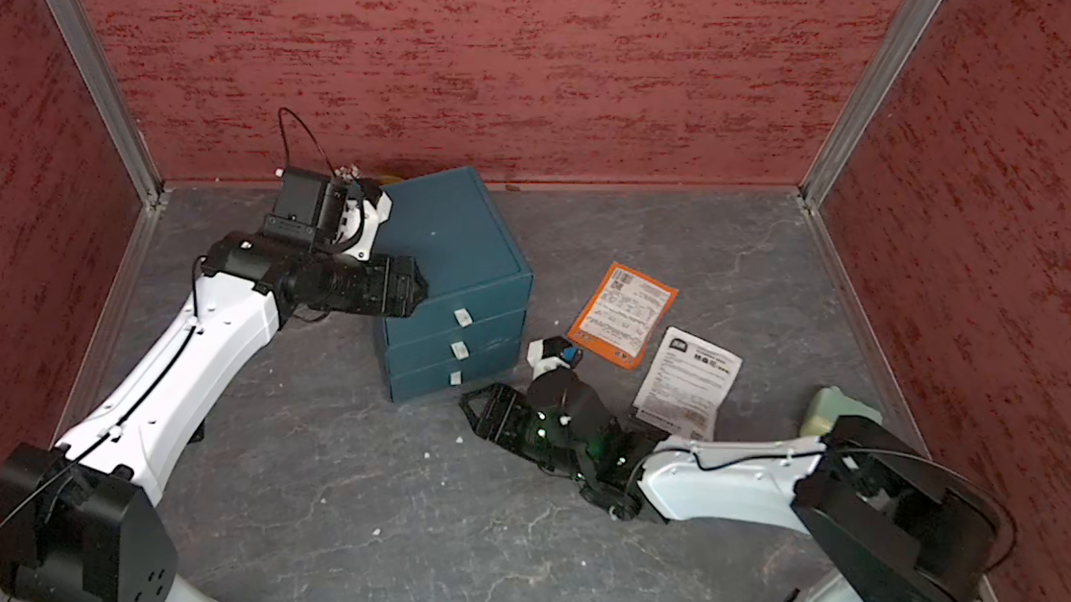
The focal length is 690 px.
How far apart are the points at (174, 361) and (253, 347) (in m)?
0.07
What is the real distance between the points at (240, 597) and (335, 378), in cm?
30.0
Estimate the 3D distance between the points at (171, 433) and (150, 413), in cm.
2.0
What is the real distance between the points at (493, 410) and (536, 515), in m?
0.17
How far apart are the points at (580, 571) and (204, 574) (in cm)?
44.8
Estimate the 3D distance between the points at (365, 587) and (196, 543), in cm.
21.6
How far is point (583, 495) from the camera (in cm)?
69.0
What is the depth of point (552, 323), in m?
1.06
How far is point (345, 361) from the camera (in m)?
1.01
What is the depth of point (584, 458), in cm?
69.3
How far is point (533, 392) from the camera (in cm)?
71.4
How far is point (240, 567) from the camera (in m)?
0.83
